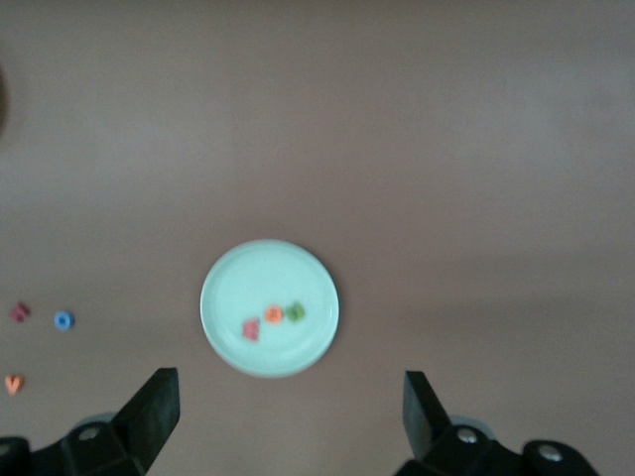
1. Guess how far the spot at pixel [487, 171] is from the lens. Answer in a sentence.
The distance from the camera to the spot at pixel [487, 171] is 53.2 centimetres.
2. Guess how far the spot at pixel [44, 123] is from the lens. Answer in a sentence.
The distance from the camera to the spot at pixel [44, 123] is 54.3 centimetres.
3. Guess how far the spot at pixel [91, 399] is from the lens. Answer in a sentence.
The distance from the camera to the spot at pixel [91, 399] is 60.6 centimetres.
4. Guess how far the spot at pixel [318, 446] is from the lens. Answer in a sentence.
The distance from the camera to the spot at pixel [318, 446] is 60.5 centimetres.
5. Guess how far the spot at pixel [441, 123] is from the lens. Answer in a sentence.
The distance from the camera to the spot at pixel [441, 123] is 52.5 centimetres.
6. Guess how far the spot at pixel [414, 47] is from the lens. Answer in a sentence.
The distance from the camera to the spot at pixel [414, 47] is 51.1 centimetres.
